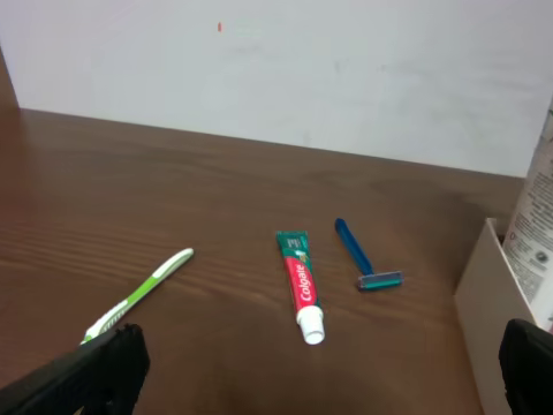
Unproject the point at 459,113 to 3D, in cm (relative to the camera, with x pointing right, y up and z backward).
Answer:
(27.7, 14.3, -54.1)

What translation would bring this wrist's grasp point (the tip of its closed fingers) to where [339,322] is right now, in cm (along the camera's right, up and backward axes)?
(4.5, -6.3, -21.9)

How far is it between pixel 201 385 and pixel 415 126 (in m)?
0.476

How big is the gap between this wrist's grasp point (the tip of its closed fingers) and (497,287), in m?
0.221

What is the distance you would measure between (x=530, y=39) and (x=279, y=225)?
42.2 centimetres

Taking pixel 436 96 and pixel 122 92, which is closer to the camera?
pixel 436 96

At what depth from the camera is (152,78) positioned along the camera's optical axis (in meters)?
0.613

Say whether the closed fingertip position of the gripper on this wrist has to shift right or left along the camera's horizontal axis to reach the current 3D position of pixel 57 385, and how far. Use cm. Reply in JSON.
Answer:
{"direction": "left", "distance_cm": 4.7}

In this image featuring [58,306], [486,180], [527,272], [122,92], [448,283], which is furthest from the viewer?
[122,92]

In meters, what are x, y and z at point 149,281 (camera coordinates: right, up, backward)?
(-0.109, -0.064, -0.336)

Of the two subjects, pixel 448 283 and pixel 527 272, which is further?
pixel 448 283

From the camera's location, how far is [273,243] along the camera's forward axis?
401mm

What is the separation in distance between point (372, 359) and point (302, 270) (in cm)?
9.8

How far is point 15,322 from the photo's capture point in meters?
0.306

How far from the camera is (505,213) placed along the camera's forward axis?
476 millimetres

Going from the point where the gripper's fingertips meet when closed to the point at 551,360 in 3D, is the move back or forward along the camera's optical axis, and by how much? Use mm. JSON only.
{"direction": "back", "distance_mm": 25}

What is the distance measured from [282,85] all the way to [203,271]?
0.335 m

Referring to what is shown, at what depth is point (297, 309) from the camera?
1.010ft

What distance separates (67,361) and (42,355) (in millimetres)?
254

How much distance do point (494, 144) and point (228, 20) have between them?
0.443m

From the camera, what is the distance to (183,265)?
36.8cm

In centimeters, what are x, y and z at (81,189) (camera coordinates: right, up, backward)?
(-23.4, 2.1, -47.6)

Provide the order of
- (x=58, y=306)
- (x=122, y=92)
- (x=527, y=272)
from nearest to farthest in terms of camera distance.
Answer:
(x=527, y=272), (x=58, y=306), (x=122, y=92)

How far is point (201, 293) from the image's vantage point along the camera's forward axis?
0.337m

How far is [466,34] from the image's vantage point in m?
0.484

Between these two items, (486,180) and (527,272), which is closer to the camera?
(527,272)

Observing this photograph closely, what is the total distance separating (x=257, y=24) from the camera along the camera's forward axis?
0.536 m
